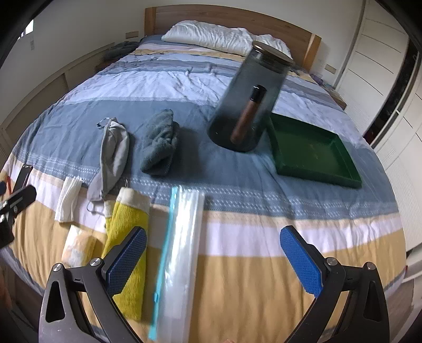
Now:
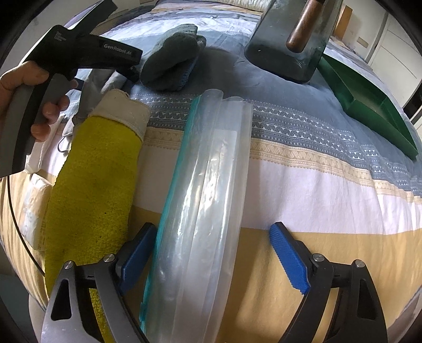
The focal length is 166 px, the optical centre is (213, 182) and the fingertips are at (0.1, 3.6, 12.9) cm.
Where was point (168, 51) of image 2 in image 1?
[156, 154]
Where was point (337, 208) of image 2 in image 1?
[254, 243]
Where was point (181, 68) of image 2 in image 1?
[164, 161]
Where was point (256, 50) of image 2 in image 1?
[214, 132]
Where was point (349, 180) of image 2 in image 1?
[265, 226]
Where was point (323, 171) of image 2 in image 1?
[245, 224]
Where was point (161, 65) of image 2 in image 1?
[151, 162]
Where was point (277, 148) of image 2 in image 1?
[217, 214]
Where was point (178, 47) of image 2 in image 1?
[162, 150]
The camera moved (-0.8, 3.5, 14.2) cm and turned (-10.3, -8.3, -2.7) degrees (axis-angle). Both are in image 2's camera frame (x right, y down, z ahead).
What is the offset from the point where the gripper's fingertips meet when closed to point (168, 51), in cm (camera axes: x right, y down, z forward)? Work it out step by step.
Same point in image 1: (156, 154)
Lens distortion: too large to triangulate
Depth by eye ≈ 13.1 cm
Right of the camera ≈ -4.8 cm
Down from the camera ≈ -14.1 cm
Offset = (right, down, depth) - fingertips = (-4.8, -14.1, 13.1) - (0.1, 3.6, 12.9) = (-4.9, -17.7, 0.2) cm
Would the fingertips close on that exact spot? no
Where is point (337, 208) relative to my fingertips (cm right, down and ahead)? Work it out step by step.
Same point in image 1: (254, 243)
Lens distortion: too large to triangulate
Depth by eye ≈ 11.1 cm
Right of the camera ≈ 10.8 cm
Down from the camera ≈ 2.2 cm
Offset = (right, down, depth) - fingertips = (10.8, 2.2, 11.1) - (0.1, 3.6, 12.9) = (10.7, -1.4, -1.8) cm
Would the fingertips close on that exact spot? no
